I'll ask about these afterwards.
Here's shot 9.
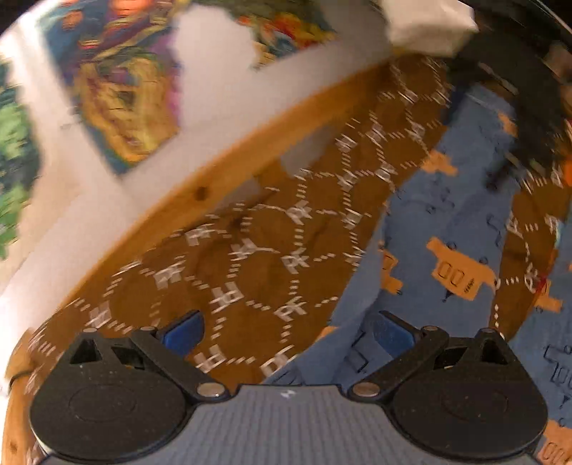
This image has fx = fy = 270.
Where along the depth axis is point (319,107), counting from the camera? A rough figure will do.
41 cm
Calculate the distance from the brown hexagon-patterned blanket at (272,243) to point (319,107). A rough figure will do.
26 cm
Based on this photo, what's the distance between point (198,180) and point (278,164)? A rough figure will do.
13 cm
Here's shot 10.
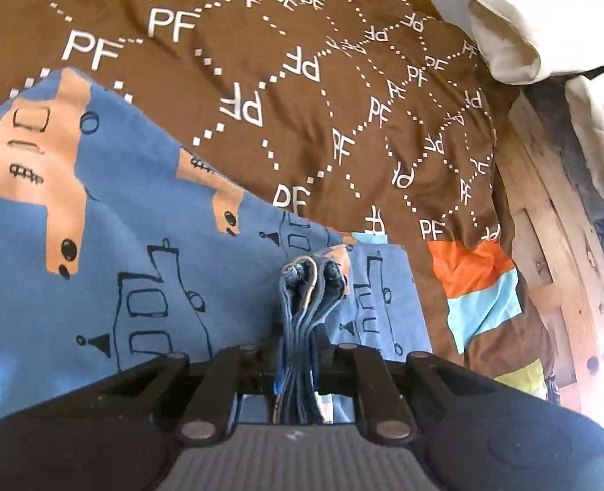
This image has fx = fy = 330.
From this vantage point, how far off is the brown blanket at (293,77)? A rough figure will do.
21 cm
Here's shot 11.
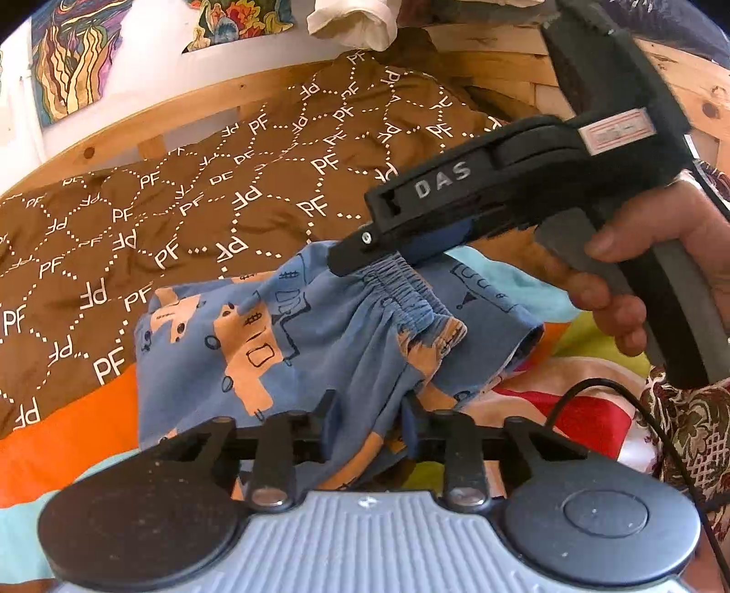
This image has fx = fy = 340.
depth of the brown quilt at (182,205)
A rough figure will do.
33 cm
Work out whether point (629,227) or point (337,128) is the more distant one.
Point (337,128)
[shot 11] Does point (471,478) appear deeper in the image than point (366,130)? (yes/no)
No
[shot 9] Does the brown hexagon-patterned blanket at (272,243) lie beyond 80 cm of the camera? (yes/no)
No
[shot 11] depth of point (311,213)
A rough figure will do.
31 cm
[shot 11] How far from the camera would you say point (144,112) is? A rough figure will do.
38 cm
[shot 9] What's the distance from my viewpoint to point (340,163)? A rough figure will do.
39 cm
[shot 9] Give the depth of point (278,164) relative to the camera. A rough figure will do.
40 cm
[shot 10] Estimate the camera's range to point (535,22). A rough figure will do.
25 cm
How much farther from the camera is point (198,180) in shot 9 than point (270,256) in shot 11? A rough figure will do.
6 cm
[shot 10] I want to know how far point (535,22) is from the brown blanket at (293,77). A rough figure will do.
33 cm
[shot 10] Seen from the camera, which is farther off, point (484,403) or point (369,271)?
Point (369,271)
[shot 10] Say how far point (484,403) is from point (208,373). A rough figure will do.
7 cm
